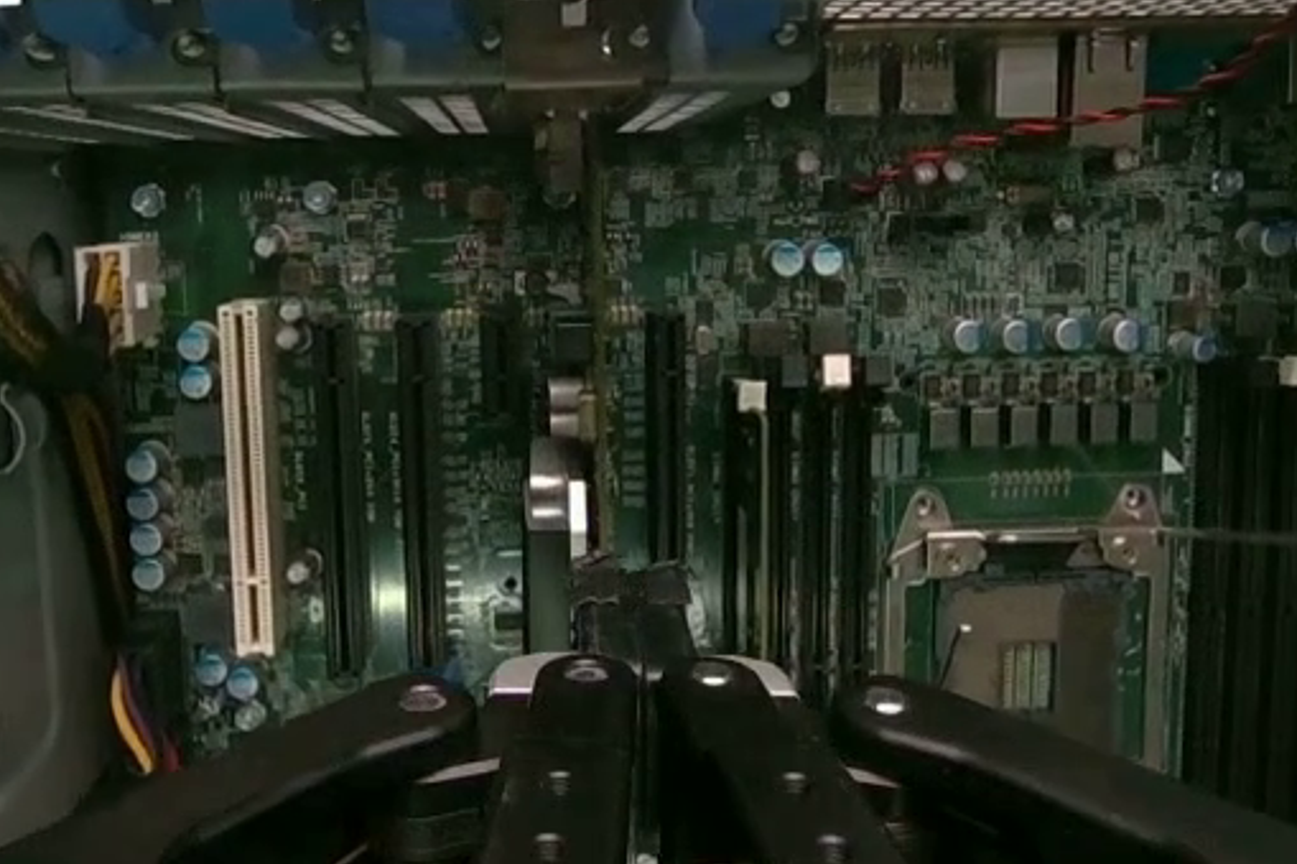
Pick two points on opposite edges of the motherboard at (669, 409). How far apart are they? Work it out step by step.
Real size ≈ 27.4 cm
Opposite edges: (129, 419), (1199, 401)
Apparent size = √((1199 - 129)² + (419 - 401)²) = 1070 px
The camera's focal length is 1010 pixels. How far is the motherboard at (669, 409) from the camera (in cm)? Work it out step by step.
Depth = focal length × real size / apparent size = 1010 × 27.4 / 1070 = 25.9 cm
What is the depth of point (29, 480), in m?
0.219
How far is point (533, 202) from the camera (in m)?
0.248
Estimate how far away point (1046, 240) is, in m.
0.254
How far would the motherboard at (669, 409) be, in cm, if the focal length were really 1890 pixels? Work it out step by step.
Depth = focal length × real size / apparent size = 1890 × 27.4 / 1070 = 48.4 cm
